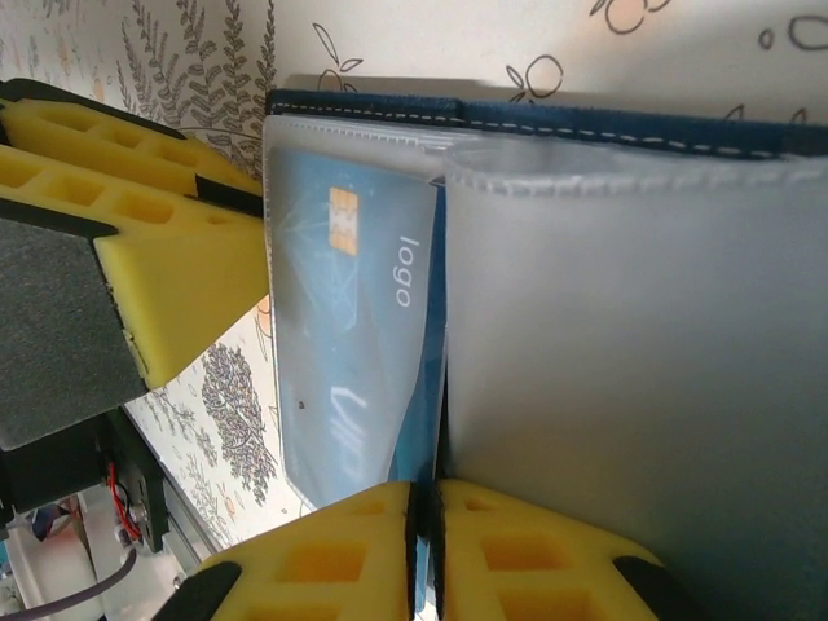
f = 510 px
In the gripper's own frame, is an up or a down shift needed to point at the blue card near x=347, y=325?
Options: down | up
up
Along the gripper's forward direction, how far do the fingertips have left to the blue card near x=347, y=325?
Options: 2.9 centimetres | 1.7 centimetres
1.7 centimetres
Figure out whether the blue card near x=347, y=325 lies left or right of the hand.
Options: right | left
left
